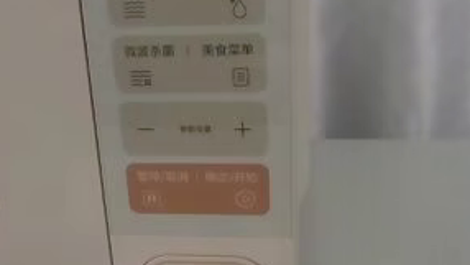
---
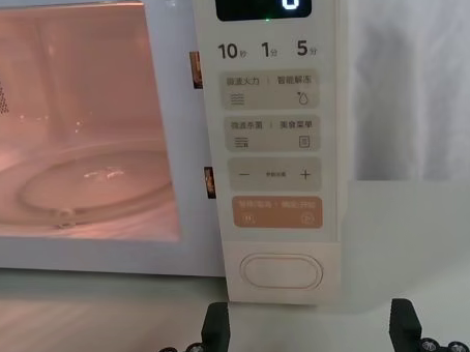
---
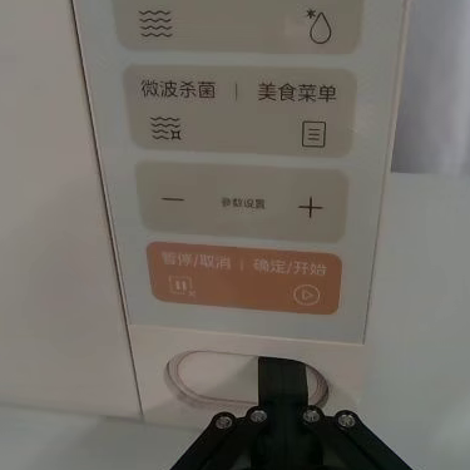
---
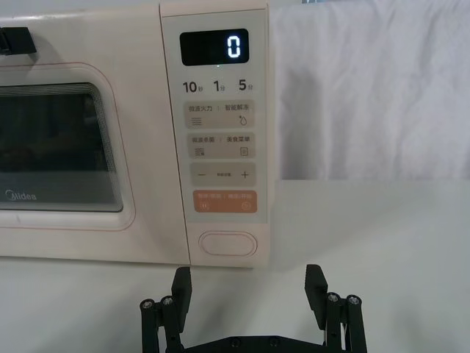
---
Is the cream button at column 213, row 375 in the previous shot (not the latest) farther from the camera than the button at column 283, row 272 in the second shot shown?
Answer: no
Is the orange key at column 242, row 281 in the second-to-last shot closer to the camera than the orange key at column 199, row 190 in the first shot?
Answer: yes
